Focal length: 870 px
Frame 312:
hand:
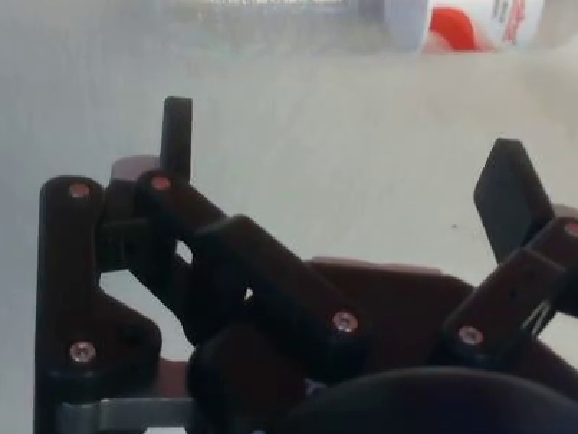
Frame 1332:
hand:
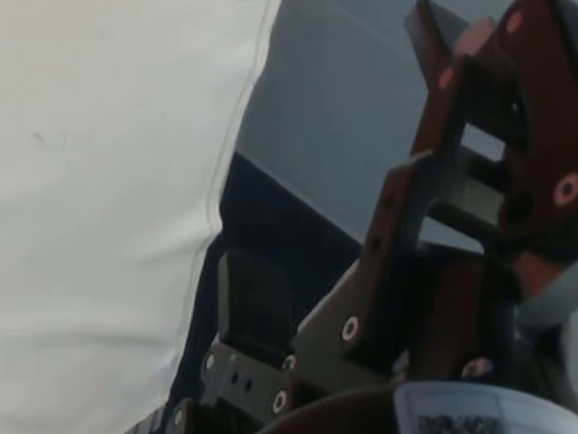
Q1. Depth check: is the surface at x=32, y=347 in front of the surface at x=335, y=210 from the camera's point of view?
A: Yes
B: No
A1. A

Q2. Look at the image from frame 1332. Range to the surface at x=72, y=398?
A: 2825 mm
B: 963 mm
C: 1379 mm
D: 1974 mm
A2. B

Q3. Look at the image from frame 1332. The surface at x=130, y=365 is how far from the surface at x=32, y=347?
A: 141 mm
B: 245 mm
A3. B

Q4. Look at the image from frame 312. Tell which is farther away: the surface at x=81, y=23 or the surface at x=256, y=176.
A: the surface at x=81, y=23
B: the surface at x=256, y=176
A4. B

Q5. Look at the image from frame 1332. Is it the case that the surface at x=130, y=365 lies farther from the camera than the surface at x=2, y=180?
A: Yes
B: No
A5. A

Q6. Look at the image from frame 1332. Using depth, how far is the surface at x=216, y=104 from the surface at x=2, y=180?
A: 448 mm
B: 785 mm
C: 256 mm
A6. C

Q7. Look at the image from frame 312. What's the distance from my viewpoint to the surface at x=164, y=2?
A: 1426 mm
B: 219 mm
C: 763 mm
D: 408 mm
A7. D

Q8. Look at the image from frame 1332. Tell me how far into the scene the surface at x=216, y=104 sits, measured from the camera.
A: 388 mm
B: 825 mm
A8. B

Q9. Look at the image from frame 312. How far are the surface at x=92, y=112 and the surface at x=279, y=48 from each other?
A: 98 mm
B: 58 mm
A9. A

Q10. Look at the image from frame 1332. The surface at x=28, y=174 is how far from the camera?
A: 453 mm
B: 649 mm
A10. B

